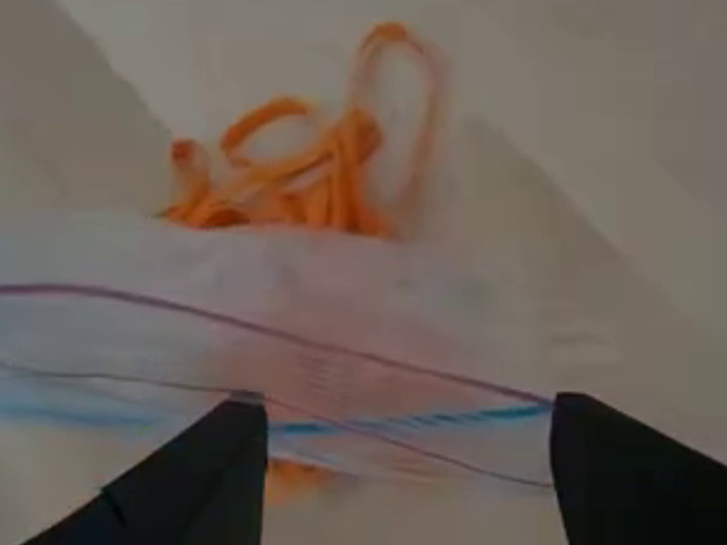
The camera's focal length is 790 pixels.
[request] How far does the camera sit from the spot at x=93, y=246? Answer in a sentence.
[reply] From where the picture was taken, the spot at x=93, y=246 is about 29.4cm away.
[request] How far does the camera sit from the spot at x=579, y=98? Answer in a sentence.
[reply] From where the picture was taken, the spot at x=579, y=98 is about 26.9cm away.
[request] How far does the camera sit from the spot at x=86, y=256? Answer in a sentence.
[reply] From where the picture was taken, the spot at x=86, y=256 is about 29.3cm away.
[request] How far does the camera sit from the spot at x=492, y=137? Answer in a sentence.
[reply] From where the picture was taken, the spot at x=492, y=137 is about 27.3cm away.
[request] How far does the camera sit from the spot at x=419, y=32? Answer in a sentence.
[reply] From where the picture was taken, the spot at x=419, y=32 is about 28.5cm away.
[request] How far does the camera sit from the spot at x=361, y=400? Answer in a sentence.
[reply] From where the picture was taken, the spot at x=361, y=400 is about 26.6cm away.
